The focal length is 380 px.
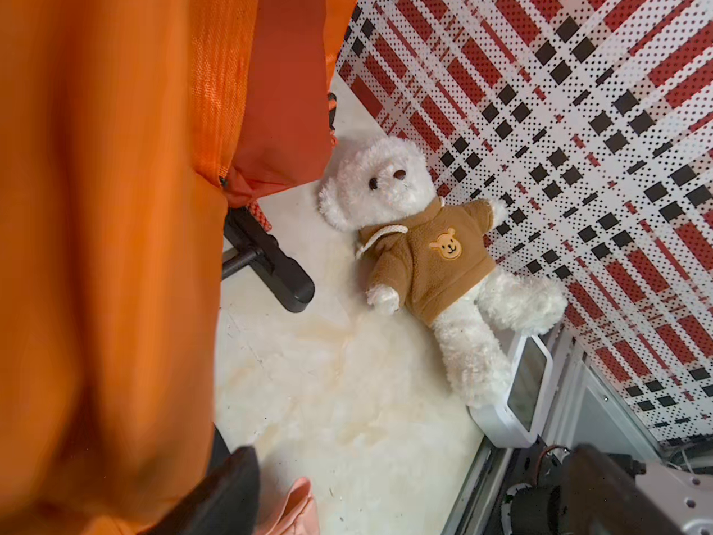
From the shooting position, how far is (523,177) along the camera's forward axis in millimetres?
528

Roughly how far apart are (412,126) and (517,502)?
505 millimetres

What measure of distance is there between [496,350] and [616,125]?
0.307 meters

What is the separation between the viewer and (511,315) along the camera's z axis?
17.10 inches

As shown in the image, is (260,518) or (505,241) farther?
(505,241)

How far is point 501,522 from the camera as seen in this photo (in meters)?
0.370

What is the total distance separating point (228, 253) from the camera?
0.383 m

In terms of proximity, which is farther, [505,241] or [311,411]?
[505,241]

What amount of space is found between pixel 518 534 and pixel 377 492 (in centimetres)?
13.8

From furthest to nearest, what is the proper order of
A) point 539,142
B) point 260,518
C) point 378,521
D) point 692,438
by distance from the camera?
1. point 692,438
2. point 539,142
3. point 378,521
4. point 260,518

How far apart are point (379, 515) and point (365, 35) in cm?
60.3

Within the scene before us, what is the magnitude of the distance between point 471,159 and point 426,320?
11.05 inches

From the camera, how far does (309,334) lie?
1.277 ft

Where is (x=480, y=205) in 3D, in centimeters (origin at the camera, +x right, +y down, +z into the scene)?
(15.8, -7.3, 45.6)

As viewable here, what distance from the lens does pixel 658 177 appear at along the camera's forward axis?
1.375 ft

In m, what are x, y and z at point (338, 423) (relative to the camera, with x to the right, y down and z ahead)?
(-0.013, 0.135, 0.364)

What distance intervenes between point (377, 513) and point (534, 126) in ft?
1.545

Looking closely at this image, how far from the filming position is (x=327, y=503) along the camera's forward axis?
332 millimetres

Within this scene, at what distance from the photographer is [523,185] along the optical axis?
1.752ft

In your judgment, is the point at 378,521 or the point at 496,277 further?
the point at 496,277

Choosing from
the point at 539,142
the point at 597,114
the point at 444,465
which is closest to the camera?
the point at 444,465

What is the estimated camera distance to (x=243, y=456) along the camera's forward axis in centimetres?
9.5

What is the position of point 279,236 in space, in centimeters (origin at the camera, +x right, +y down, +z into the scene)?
(-7.8, -3.2, 42.0)
